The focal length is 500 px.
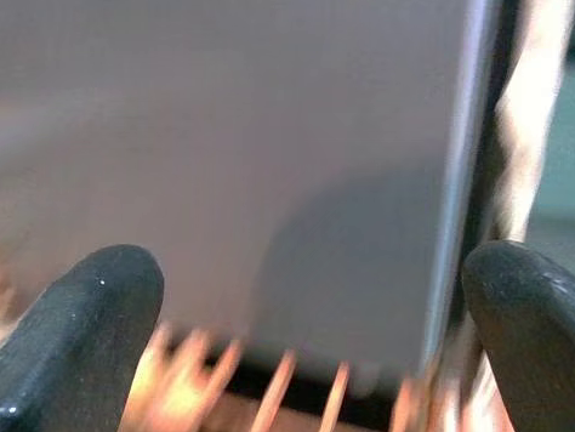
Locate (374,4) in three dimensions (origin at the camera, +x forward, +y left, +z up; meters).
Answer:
(0.263, -0.046, 0.112)

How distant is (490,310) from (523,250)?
1.3cm

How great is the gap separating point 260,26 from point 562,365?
26.0 centimetres

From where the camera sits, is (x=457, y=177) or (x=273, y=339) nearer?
(x=457, y=177)

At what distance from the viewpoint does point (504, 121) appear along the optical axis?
265 mm

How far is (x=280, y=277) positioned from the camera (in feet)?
1.181

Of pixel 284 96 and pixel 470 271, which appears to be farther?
pixel 284 96

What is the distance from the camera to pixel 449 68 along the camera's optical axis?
264 millimetres

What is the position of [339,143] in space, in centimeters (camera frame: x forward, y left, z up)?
(30.1, -3.1, 4.3)

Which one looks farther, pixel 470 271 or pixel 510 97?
pixel 510 97

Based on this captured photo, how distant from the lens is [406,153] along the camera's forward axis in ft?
0.950

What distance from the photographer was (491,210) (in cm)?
28.7

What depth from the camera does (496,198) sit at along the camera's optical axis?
283mm

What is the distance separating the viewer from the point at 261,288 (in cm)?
37.1

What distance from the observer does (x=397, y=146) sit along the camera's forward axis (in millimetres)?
290

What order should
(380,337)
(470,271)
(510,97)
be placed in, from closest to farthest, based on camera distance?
1. (470,271)
2. (510,97)
3. (380,337)

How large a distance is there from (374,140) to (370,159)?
0.012m

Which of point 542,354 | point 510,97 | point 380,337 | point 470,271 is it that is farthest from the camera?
point 380,337

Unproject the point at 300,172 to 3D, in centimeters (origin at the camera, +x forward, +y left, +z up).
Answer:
(31.9, -0.8, 2.7)

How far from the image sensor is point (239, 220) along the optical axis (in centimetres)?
35.1

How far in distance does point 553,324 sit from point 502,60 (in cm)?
21.9

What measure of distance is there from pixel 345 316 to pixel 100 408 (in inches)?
11.70

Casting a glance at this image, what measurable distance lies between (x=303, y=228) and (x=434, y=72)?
12.9 centimetres
